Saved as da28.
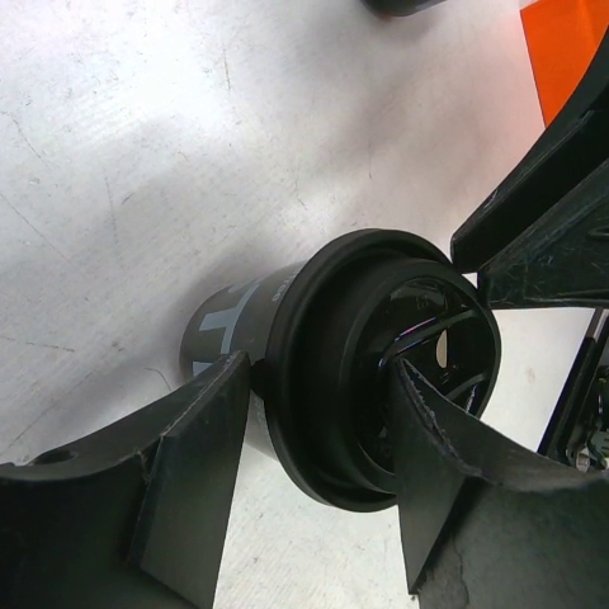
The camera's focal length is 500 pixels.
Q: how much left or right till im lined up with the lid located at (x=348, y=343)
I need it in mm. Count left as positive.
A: -9
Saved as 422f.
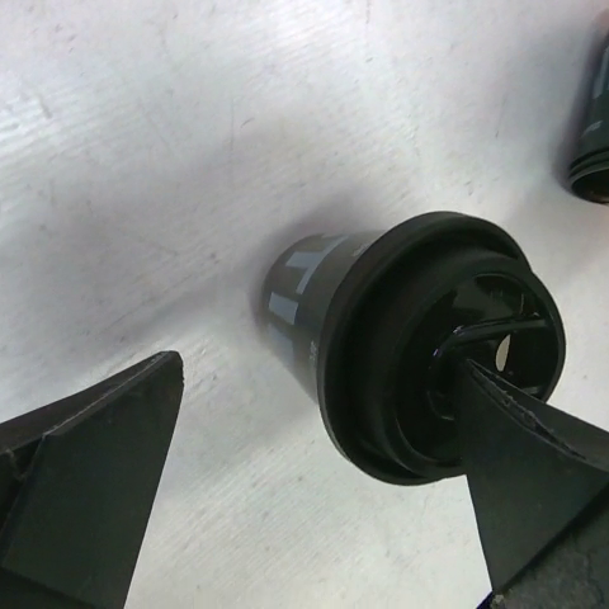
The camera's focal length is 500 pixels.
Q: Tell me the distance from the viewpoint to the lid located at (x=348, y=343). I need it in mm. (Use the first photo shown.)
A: 131
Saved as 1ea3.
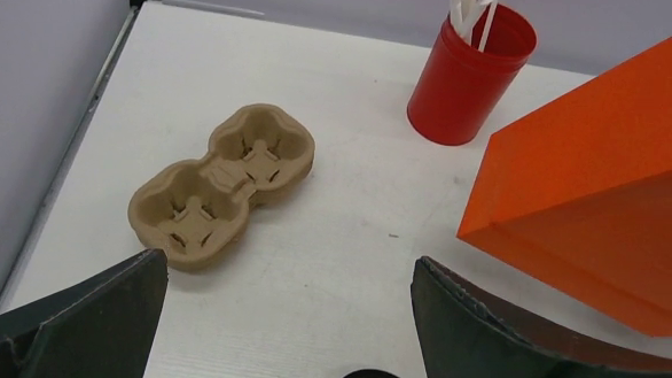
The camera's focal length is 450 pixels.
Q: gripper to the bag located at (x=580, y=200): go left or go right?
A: right
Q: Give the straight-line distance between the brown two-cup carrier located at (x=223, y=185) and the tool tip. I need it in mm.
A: 328
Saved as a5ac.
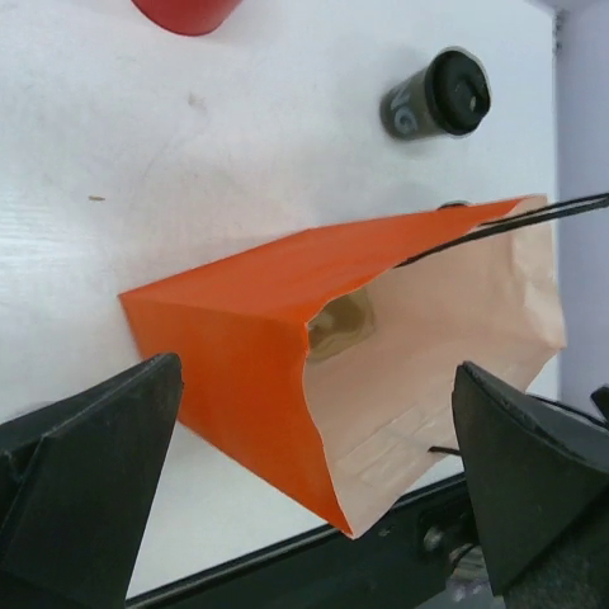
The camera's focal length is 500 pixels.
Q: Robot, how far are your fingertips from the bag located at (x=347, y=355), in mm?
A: 309
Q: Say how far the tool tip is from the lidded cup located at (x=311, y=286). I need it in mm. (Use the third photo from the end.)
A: 33
